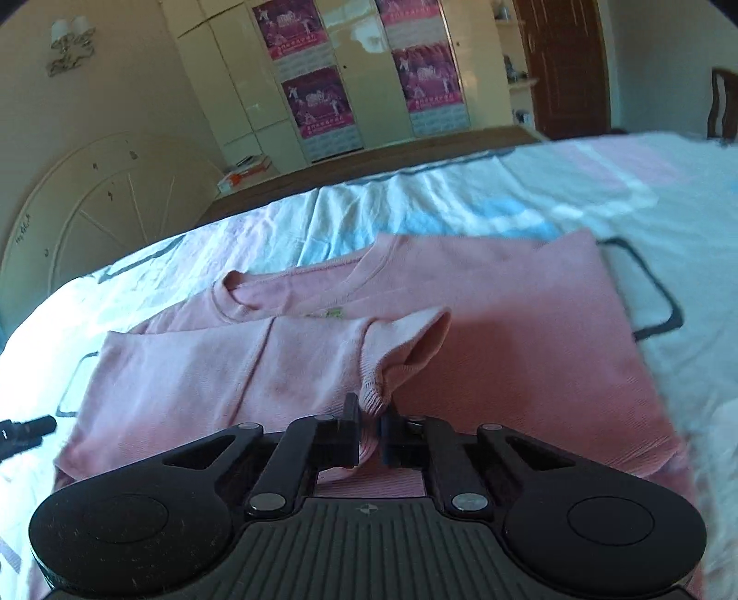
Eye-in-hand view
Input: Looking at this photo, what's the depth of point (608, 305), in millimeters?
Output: 191 mm
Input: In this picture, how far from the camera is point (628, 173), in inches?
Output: 11.8 in
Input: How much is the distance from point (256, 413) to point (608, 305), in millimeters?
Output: 242 mm
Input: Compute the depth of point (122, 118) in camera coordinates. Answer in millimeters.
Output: 1191 mm
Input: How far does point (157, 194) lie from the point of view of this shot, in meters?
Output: 1.464 m
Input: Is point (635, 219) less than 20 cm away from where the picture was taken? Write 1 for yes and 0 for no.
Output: 0
